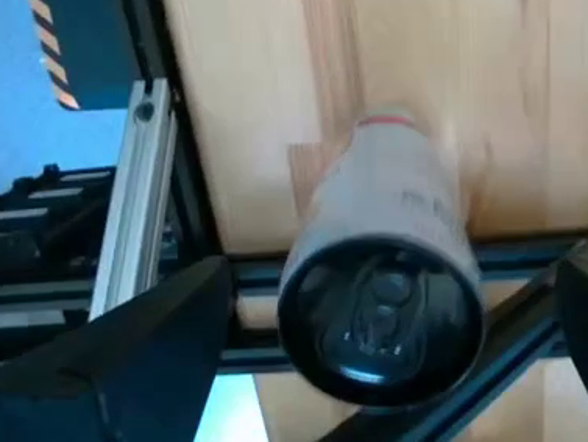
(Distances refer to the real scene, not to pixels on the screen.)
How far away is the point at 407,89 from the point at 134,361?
8.70 inches

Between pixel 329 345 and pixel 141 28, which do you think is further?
pixel 141 28

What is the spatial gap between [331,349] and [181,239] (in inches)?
7.45

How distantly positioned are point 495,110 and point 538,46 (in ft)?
0.122

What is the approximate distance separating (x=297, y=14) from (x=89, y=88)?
106.3cm

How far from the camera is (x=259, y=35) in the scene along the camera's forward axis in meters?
0.261

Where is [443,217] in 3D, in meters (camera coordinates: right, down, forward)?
(0.042, -0.001, 0.139)

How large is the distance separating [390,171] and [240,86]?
144 mm

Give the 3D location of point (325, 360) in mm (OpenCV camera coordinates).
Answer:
(9, 38, 142)

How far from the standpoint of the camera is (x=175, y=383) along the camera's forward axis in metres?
0.082

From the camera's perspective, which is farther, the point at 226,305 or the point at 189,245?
the point at 189,245

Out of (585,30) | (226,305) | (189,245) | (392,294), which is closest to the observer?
(226,305)

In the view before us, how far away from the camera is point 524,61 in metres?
0.240

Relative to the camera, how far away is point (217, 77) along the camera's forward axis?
274 mm

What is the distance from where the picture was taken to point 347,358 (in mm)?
140

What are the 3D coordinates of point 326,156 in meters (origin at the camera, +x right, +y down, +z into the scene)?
(0.019, -0.035, 0.281)

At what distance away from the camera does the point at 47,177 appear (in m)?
0.498

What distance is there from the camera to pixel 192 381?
8.9cm

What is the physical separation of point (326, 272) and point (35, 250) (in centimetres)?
26.9

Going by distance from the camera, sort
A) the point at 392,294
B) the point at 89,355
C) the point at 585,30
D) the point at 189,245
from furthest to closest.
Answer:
the point at 189,245 > the point at 585,30 > the point at 392,294 > the point at 89,355

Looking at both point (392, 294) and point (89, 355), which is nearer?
point (89, 355)

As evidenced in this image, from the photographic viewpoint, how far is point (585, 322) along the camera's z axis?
9.1cm

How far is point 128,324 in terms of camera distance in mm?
77
